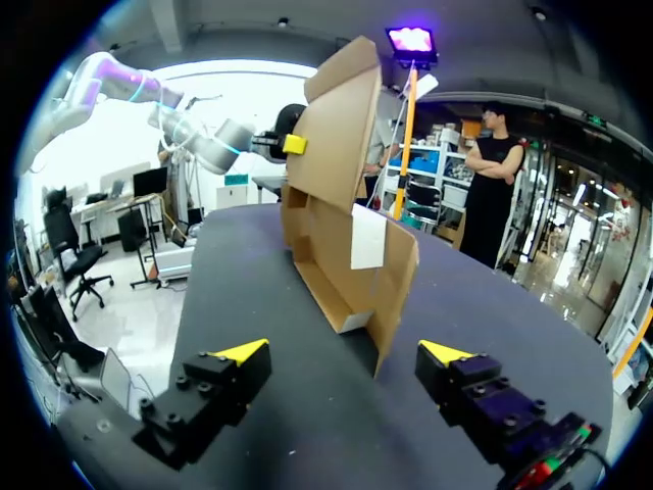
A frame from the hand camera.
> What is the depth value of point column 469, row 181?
2209 mm, roughly.
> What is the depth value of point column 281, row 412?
143 mm, roughly.
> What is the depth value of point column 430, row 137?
2719 mm, roughly.
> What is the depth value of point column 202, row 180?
2388 mm, roughly.
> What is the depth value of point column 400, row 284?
180 mm, roughly.
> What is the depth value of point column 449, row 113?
2645 mm, roughly.
